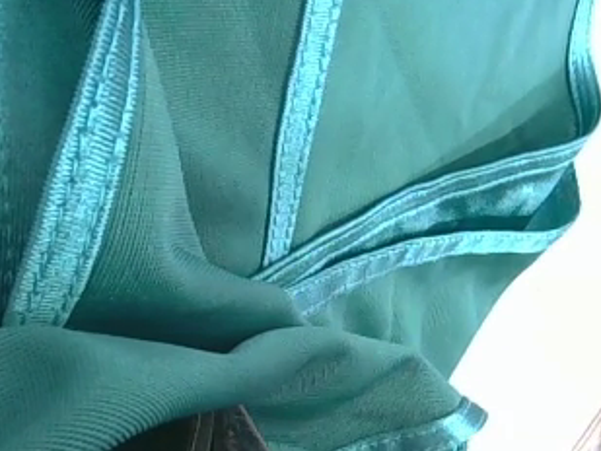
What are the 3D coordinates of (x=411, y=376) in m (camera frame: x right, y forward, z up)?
(0.029, 0.205, -0.040)

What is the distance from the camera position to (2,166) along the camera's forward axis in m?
0.098

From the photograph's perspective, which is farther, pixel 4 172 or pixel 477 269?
pixel 477 269

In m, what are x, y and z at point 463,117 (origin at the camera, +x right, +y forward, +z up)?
(0.047, 0.233, 0.031)

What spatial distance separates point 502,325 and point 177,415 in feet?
0.850

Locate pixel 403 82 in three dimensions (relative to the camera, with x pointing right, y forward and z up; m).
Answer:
(0.024, 0.194, 0.034)

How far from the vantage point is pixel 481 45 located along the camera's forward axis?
0.749 feet

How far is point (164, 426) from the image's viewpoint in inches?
4.35

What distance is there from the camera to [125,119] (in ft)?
0.359

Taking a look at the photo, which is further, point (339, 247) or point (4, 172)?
point (339, 247)

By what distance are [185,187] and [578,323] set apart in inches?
15.05

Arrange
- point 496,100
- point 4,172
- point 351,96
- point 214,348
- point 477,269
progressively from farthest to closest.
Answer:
point 477,269
point 496,100
point 351,96
point 214,348
point 4,172

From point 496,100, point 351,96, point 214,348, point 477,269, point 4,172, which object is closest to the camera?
point 4,172

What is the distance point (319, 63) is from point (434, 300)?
120mm

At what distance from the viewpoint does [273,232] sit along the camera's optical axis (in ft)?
0.515

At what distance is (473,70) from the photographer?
0.752ft

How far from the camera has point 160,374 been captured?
104 mm

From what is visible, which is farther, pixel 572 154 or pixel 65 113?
pixel 572 154

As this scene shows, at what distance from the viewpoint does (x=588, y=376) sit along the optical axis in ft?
1.744

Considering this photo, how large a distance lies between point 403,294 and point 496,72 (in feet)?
0.239

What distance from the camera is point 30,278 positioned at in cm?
10.2

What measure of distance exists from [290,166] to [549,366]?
1.073ft

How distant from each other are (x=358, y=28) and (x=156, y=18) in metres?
0.061
